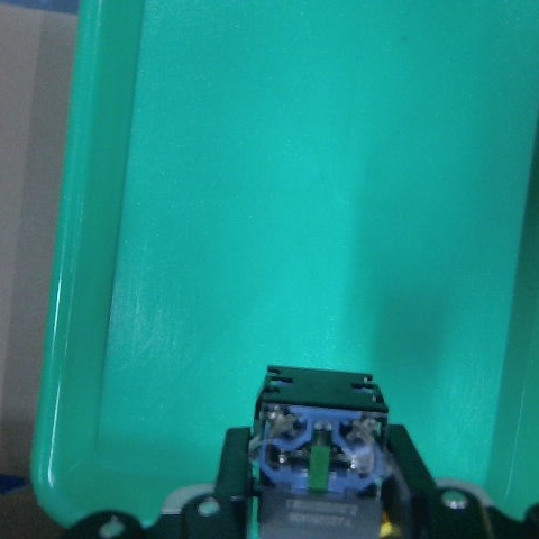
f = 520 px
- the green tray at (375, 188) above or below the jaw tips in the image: above
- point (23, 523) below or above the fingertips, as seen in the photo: below
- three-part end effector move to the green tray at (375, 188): right: 3.7 cm; up: 8.6 cm; forward: 10.7 cm
